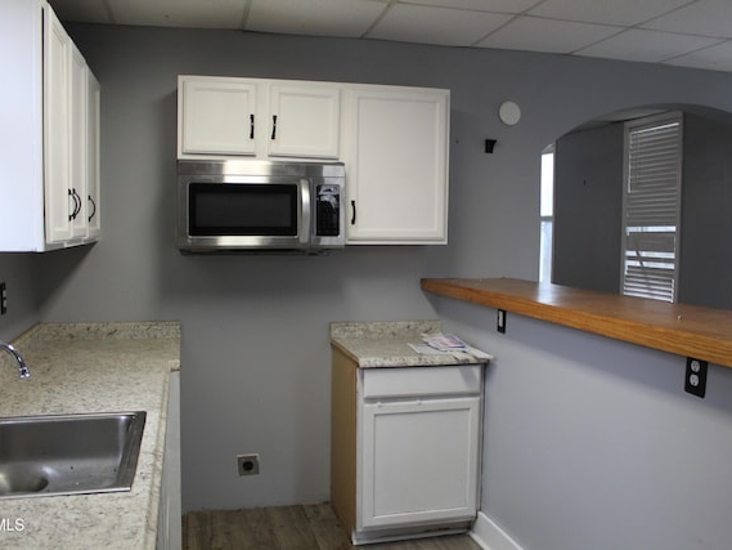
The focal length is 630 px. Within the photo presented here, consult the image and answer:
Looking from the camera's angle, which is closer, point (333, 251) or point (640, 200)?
point (333, 251)

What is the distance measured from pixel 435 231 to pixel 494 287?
1.30ft

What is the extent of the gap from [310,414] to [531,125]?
1950 mm

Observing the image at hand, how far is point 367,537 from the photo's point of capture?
2836mm

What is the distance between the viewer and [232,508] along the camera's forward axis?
10.4 feet

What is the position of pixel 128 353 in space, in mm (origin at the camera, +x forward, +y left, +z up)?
(2651, 1006, -332)

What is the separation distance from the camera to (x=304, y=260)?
320cm

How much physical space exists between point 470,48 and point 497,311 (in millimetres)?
1470

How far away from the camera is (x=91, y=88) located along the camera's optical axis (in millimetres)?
2668

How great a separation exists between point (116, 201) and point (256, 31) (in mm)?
1057

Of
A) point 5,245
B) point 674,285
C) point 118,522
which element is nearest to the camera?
point 118,522

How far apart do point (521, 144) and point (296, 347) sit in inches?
64.2

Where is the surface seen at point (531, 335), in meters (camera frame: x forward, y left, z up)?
(2.48, -0.65, -0.24)

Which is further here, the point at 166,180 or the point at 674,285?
the point at 674,285

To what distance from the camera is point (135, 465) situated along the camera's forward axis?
138 centimetres

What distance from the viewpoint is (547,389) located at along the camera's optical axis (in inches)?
94.1

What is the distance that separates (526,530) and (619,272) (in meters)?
2.86

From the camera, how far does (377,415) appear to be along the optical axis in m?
2.74

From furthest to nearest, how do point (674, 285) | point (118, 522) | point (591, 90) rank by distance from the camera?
1. point (674, 285)
2. point (591, 90)
3. point (118, 522)

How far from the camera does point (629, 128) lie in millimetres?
4805

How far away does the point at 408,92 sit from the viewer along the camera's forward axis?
2929 millimetres

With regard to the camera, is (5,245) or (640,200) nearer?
(5,245)

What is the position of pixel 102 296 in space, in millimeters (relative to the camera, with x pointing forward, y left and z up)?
(2979, 1253, -104)
